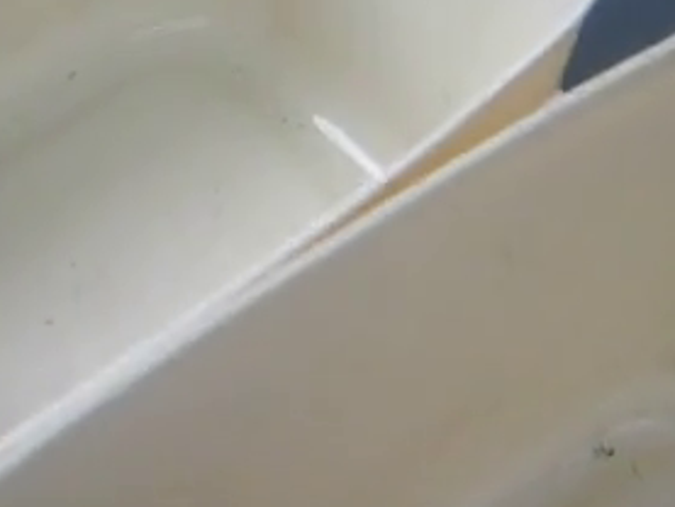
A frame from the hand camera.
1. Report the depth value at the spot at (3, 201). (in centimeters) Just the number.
35.9
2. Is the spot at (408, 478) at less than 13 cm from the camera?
No.
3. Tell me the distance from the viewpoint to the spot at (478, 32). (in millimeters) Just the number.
302
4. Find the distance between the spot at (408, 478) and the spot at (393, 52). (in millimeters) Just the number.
129
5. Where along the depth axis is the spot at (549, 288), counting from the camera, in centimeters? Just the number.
24.6
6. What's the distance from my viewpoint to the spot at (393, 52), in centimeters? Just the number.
34.1
